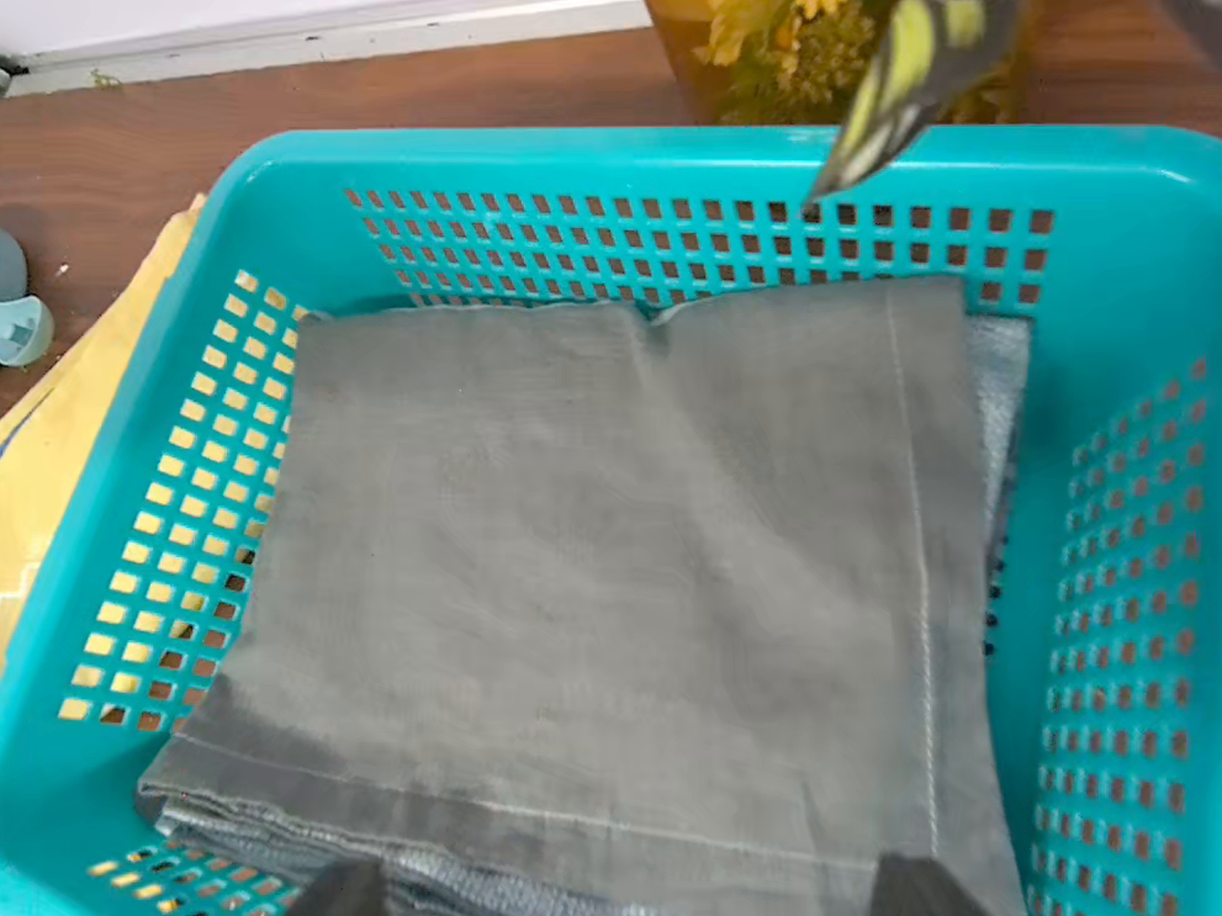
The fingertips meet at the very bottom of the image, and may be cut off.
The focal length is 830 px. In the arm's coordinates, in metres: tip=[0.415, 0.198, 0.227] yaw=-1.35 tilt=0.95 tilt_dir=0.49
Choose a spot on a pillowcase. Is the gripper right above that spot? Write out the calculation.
Pillowcase: at (602, 570)
Going straight down, the gripper lands at: (766, 886)
Gap right in the image ≈ -0.045 m
Gap up in the image ≈ 0.085 m
Image right, in the arm's axes = (cos(yaw), sin(yaw)) = (cos(-1.35), sin(-1.35)) = (0.219, -0.976)
Image up, in the arm's axes = (-sin(yaw), cos(yaw)) = (0.976, 0.219)
Move = gap right × image right + gap up × image up = -0.045 × (0.219, -0.976) + 0.085 × (0.976, 0.219) = (0.073, 0.063) m
Goal = tip + move = (0.415, 0.198) + (0.073, 0.063) = (0.488, 0.261) m
Length of the move = √(0.073² + 0.063²) = 0.096 m
Lined up (within 0.02 m)? 0.096 ≥ 0.02, so no
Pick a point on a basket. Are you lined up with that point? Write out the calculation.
Basket: at (650, 159)
Going straight down, the gripper lands at: (766, 886)
Gap right in the image ≈ -0.009 m
Gap up in the image ≈ 0.183 m
Image right, in the arm's axes = (cos(yaw), sin(yaw)) = (cos(-1.35), sin(-1.35)) = (0.219, -0.976)
Image up, in the arm's axes = (-sin(yaw), cos(yaw)) = (0.976, 0.219)
Move = gap right × image right + gap up × image up = -0.009 × (0.219, -0.976) + 0.183 × (0.976, 0.219) = (0.177, 0.049) m
Goal = tip + move = (0.415, 0.198) + (0.177, 0.049) = (0.592, 0.247) m
Length of the move = √(0.177² + 0.049²) = 0.184 m
Lined up (within 0.02 m)? 0.184 ≥ 0.02, so no
